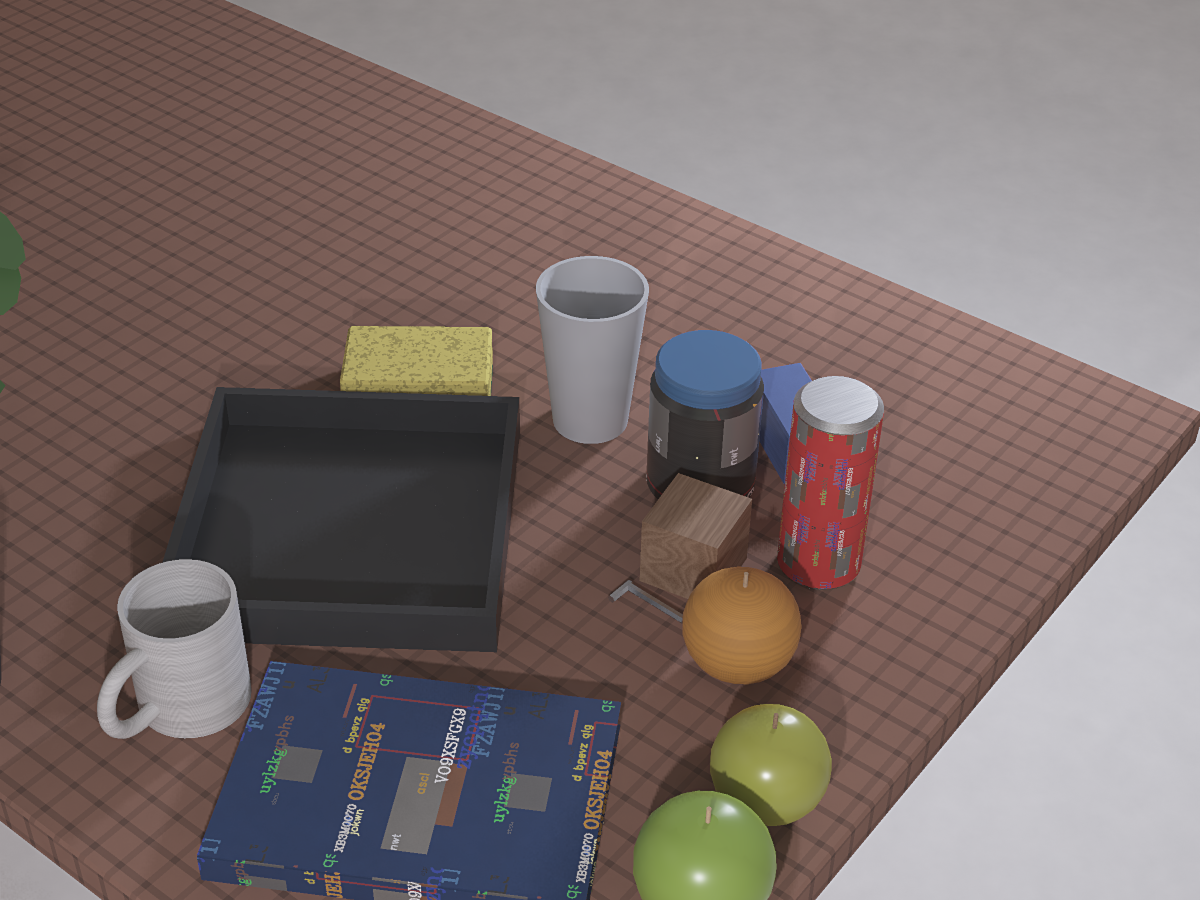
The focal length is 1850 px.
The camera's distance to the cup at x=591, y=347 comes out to 1.193 m.
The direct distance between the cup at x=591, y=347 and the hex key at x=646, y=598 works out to 0.170 m.
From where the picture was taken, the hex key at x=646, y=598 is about 1.139 m away.
